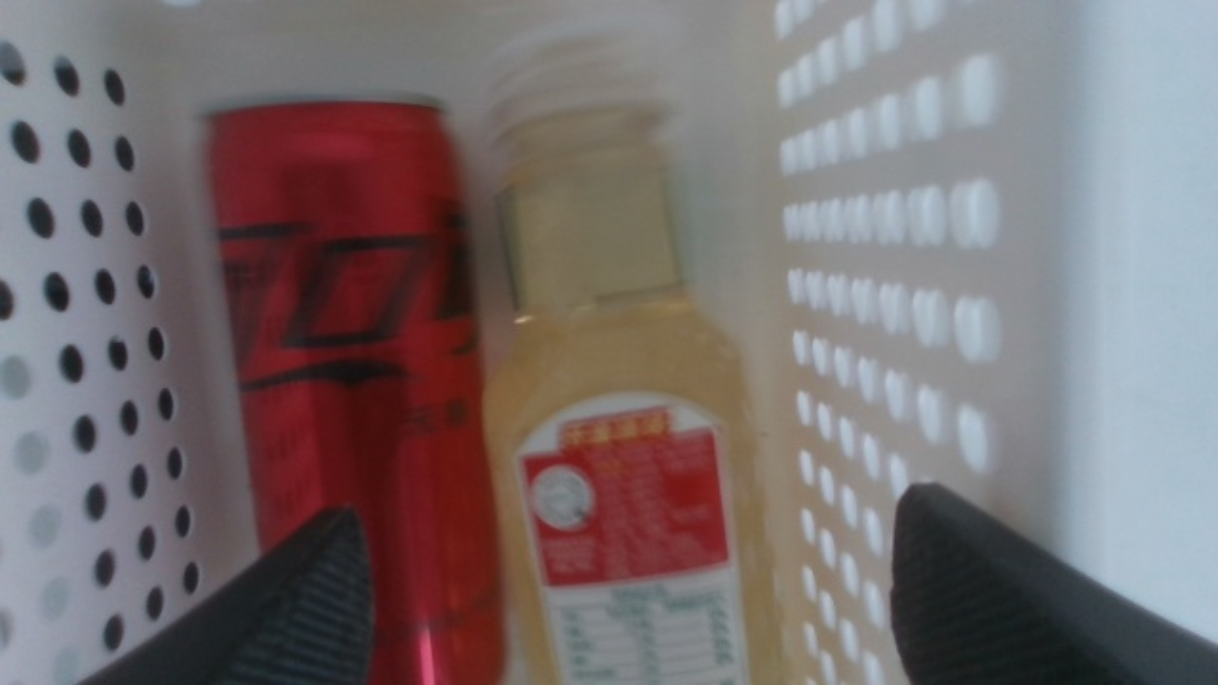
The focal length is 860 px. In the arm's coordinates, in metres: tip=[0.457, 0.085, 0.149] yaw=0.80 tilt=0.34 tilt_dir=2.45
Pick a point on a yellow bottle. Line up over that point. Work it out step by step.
Yellow bottle: pixel (619, 474)
Going straight down, the gripper lands at: (644, 475)
Error right in the picture ~ -0.005 m
Error up in the picture ~ 0.001 m
Picture right, in the arm's axes = (cos(yaw), sin(yaw)) = (cos(0.80), sin(0.80)) = (0.697, 0.717)
Picture up, in the arm's axes = (-sin(yaw), cos(yaw)) = (-0.717, 0.697)
Move = error right * picture right + error up * picture up = -0.005 * (0.697, 0.717) + 0.001 * (-0.717, 0.697) = (-0.004, -0.003) m
Target = tip + move = (0.457, 0.085) + (-0.004, -0.003) = (0.453, 0.082) m
Length of the move = sqrt((-0.004)**2 + (-0.003)**2) = 0.005 m
Lined up before moving (within 0.02 m)? 0.005 < 0.02, so yes
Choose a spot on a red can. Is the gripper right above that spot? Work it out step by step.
Red can: pixel (343, 362)
Going straight down, the gripper lands at: (644, 475)
Error right in the picture ~ -0.060 m
Error up in the picture ~ 0.026 m
Picture right, in the arm's axes = (cos(yaw), sin(yaw)) = (cos(0.80), sin(0.80)) = (0.697, 0.717)
Picture up, in the arm's axes = (-sin(yaw), cos(yaw)) = (-0.717, 0.697)
Move = error right * picture right + error up * picture up = -0.060 * (0.697, 0.717) + 0.026 * (-0.717, 0.697) = (-0.060, -0.025) m
Target = tip + move = (0.457, 0.085) + (-0.060, -0.025) = (0.397, 0.060) m
Length of the move = sqrt((-0.060)**2 + (-0.025)**2) = 0.065 m
Lined up (within 0.02 m)? 0.065 >= 0.02, so no
